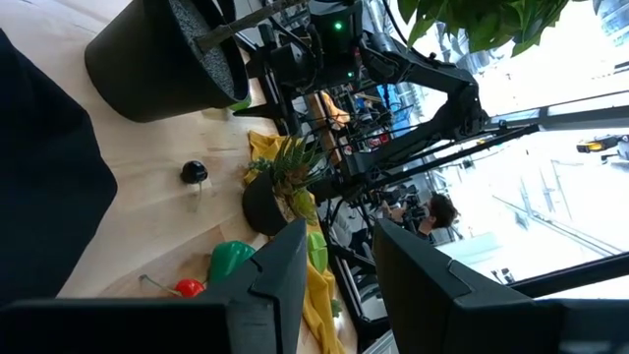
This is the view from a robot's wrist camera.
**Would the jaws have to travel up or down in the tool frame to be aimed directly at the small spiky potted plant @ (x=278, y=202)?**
down

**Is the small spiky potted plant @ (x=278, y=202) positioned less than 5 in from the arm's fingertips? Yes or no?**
no

